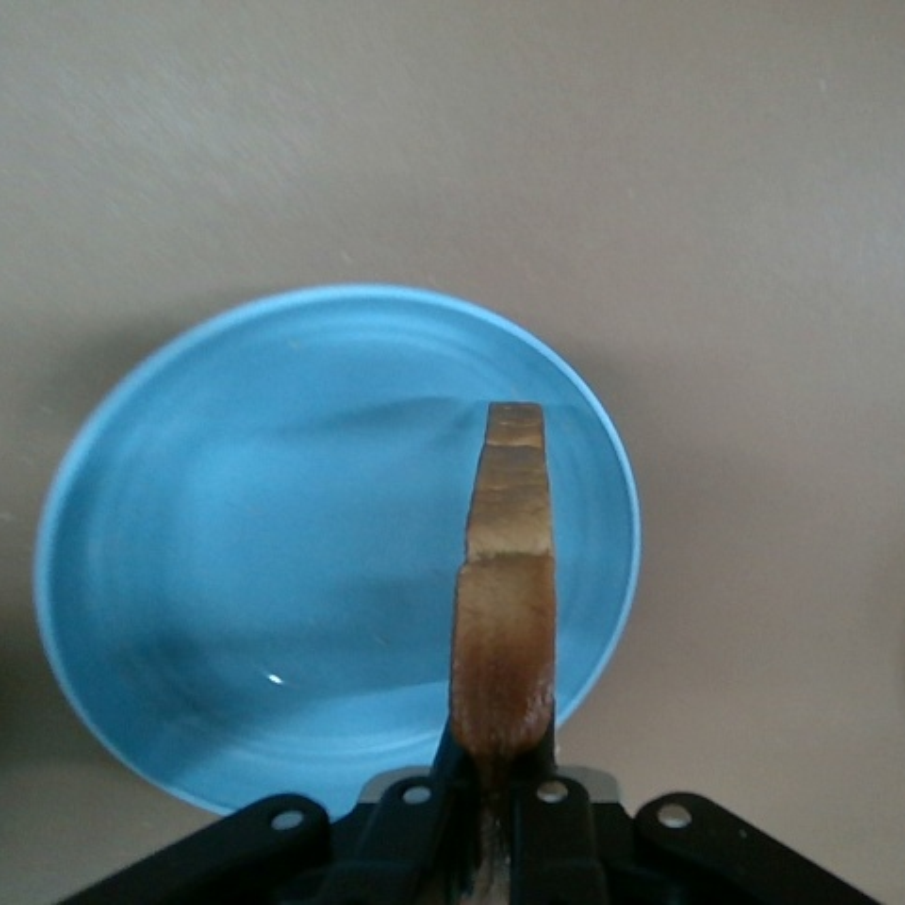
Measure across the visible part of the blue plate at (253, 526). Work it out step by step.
Actual size: about 19.8 cm
Edge pixels: (49, 660), (611, 426)
Apparent size = sqrt((611 - 49)^2 + (660 - 426)^2) = 609 px
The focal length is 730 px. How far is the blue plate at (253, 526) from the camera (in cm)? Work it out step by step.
Distance from the camera = focal length * actual size / apparent size = 730 * 19.8 / 609 = 23.7 cm
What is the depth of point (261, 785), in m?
0.27
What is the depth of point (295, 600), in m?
0.26
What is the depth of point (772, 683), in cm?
36.9
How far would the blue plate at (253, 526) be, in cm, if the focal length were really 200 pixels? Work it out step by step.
Distance from the camera = focal length * actual size / apparent size = 200 * 19.8 / 609 = 6.5 cm
